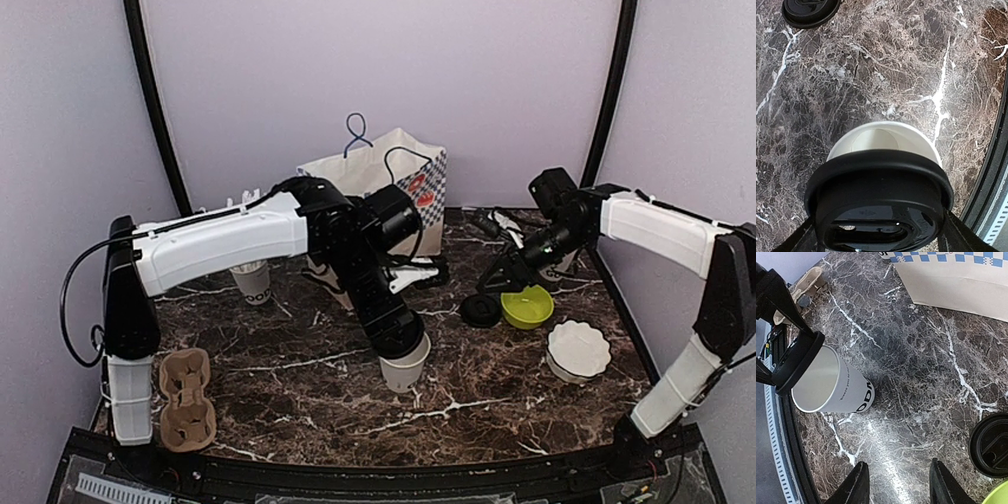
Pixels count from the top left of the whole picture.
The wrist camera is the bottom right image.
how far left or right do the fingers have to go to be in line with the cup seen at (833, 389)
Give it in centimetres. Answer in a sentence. Laterally, the cup seen at (833, 389) lies away from the gripper tips by 7.3 centimetres to the left.
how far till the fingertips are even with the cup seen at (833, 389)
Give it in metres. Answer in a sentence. Counting only the direction the gripper points, the cup seen at (833, 389) is ahead of the jaw tips by 0.102 metres.
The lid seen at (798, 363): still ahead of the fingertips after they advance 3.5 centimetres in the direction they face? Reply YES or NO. YES
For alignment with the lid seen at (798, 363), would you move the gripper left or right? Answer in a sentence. To reach the lid seen at (798, 363), the hand has to go left.
